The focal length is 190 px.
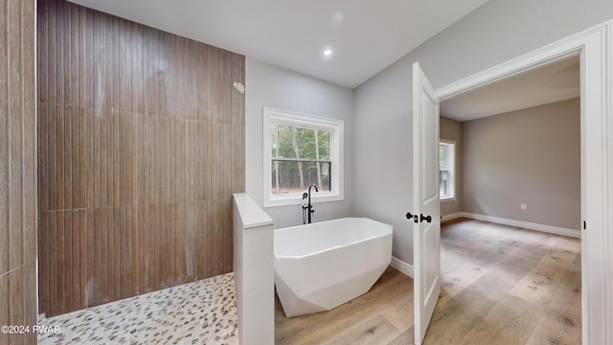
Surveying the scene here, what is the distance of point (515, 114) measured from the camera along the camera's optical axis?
13.1 feet

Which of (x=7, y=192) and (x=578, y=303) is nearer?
(x=7, y=192)

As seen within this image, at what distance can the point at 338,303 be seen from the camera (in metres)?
1.68

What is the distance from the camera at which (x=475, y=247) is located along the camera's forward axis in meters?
2.90

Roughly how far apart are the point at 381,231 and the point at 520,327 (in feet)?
3.94

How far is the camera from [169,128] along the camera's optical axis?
73.4 inches

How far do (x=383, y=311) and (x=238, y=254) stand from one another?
1.33 meters

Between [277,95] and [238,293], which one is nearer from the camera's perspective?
[238,293]

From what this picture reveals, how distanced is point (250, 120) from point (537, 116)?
5464mm

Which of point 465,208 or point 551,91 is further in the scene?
point 465,208

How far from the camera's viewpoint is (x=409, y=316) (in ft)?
5.10

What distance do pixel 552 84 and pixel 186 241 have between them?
5.39m

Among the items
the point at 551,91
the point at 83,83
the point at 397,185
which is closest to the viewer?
the point at 83,83

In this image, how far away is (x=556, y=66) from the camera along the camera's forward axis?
2338 mm

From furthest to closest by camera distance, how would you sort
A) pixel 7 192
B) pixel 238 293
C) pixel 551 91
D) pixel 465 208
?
pixel 465 208
pixel 551 91
pixel 238 293
pixel 7 192

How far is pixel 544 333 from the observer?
139cm

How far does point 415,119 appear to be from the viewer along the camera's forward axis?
1333 mm

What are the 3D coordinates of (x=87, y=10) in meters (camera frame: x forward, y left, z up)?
(1.57, 1.82, 1.35)

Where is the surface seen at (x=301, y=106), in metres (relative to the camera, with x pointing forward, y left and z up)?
(2.53, 0.07, 0.88)

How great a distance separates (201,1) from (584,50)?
8.40ft

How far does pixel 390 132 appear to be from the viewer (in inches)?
92.7

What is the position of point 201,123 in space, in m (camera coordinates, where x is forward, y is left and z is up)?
(2.00, 1.11, 0.52)

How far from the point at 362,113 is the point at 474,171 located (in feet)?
12.6
